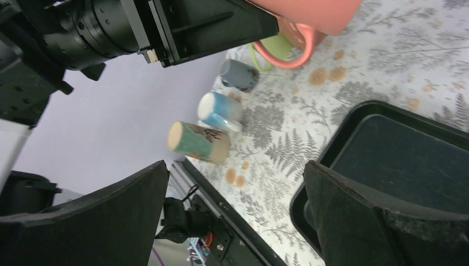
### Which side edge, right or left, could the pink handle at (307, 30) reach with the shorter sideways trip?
Right

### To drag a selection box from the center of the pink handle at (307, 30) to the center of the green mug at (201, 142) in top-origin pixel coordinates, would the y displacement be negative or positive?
Positive

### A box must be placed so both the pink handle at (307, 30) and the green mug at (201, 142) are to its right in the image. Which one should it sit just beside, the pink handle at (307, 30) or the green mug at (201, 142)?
The green mug

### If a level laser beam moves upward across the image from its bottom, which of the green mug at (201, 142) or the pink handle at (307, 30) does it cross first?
The green mug

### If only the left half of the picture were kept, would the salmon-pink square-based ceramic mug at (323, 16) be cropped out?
Yes

